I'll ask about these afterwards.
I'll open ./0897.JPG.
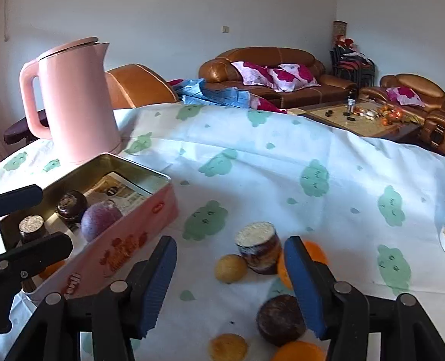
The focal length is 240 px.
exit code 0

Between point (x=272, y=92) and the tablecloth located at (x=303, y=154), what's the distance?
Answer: I'd say 2004 mm.
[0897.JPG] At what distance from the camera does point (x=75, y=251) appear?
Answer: I'd estimate 221 mm.
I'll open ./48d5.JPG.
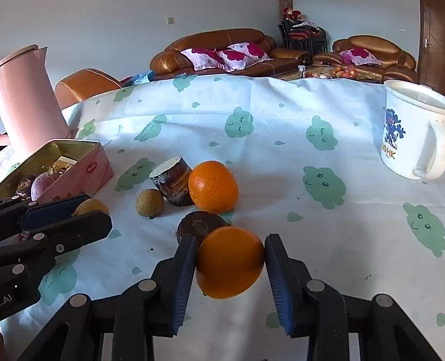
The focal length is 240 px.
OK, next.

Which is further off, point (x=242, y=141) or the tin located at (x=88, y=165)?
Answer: Point (x=242, y=141) sits farther back.
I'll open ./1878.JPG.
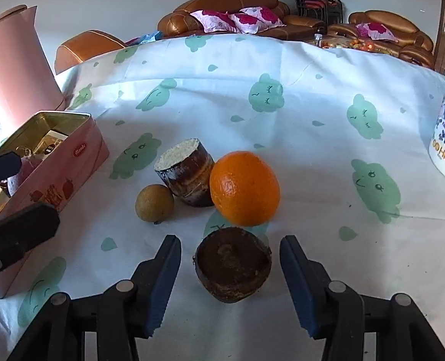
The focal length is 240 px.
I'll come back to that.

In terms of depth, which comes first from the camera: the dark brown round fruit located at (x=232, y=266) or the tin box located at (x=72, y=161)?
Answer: The dark brown round fruit, by the look of it.
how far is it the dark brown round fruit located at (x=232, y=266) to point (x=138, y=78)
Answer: Roughly 317 mm.
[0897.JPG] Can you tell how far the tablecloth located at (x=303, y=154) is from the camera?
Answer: 339 mm, roughly.
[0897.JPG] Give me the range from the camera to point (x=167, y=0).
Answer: About 1955 mm.
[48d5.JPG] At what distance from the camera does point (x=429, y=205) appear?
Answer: I'd estimate 174 mm.
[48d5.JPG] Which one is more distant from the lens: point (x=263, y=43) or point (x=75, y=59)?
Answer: I'd go with point (x=263, y=43).
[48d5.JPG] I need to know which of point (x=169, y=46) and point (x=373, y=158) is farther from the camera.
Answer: Point (x=169, y=46) sits farther back.
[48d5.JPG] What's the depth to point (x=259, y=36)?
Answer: Approximately 3061 mm.
